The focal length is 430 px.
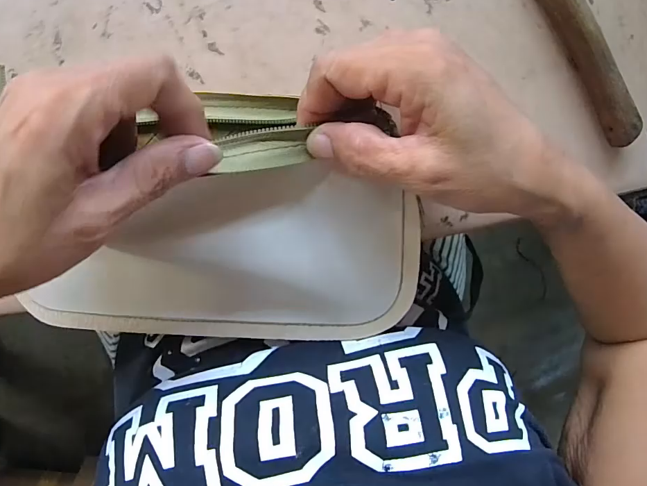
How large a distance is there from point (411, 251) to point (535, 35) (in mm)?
156

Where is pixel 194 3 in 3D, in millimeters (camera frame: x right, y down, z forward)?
(-61, -121, 183)

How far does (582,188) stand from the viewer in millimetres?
155

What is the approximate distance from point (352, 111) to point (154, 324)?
0.15m

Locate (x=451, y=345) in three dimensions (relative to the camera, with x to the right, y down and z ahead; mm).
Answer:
(70, 55, 219)

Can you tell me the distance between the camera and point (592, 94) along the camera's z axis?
22.2cm

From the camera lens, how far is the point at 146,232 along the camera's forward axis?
179 millimetres

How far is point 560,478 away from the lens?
17.4cm

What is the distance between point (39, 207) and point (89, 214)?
0.02 m

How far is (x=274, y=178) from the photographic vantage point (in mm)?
180

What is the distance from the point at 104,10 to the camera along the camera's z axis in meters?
0.17

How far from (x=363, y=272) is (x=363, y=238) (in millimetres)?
19

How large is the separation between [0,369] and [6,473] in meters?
0.46

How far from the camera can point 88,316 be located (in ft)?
0.69

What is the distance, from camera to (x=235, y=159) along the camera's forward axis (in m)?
0.16

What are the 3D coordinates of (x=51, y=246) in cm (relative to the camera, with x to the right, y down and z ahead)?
(-8.0, 0.1, 10.9)

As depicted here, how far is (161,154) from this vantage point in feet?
0.42
